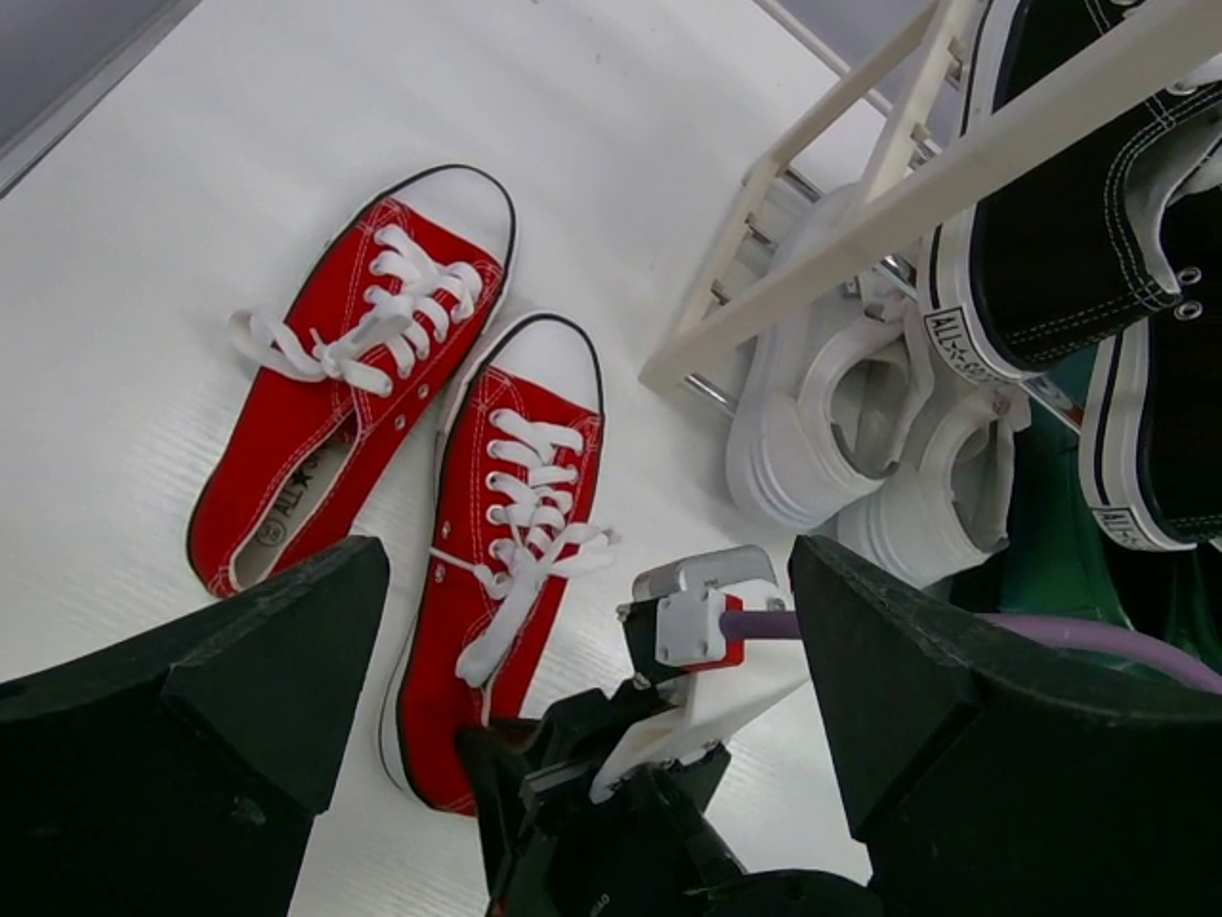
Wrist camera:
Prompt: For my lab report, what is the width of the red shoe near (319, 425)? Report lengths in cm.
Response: around 8.8 cm

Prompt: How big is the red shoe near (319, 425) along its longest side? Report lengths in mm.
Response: around 234 mm

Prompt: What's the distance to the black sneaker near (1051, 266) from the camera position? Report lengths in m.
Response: around 0.240 m

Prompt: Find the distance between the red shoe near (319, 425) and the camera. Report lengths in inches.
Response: around 12.7 in

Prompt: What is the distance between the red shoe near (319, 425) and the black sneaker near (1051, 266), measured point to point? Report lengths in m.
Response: around 0.286 m

